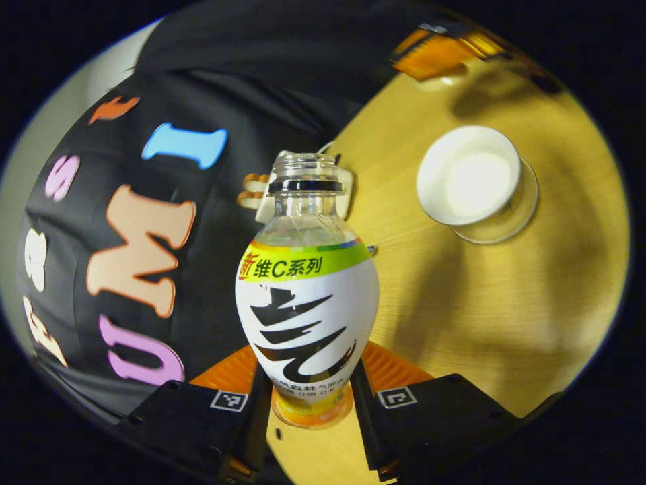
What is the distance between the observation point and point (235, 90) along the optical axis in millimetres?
651

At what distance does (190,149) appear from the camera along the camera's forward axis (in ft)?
1.942

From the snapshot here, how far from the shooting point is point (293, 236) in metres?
0.086

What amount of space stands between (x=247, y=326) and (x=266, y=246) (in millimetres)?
40

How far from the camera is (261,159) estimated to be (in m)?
0.687

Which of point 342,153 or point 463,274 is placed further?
point 342,153

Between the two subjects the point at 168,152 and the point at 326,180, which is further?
the point at 168,152

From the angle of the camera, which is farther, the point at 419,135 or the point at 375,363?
the point at 419,135

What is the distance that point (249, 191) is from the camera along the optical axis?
49.1 cm

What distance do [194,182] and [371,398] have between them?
0.757 meters

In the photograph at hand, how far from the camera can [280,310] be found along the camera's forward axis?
0.074m

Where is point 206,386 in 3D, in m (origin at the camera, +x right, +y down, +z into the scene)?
(-0.050, 0.071, 0.063)

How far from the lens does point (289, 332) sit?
74 millimetres

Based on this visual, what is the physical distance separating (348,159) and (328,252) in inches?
21.90

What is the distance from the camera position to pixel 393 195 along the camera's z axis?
32.4 cm

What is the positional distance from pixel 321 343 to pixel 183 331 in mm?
646

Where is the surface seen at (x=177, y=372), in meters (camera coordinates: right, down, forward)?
(-0.461, 0.478, 0.454)
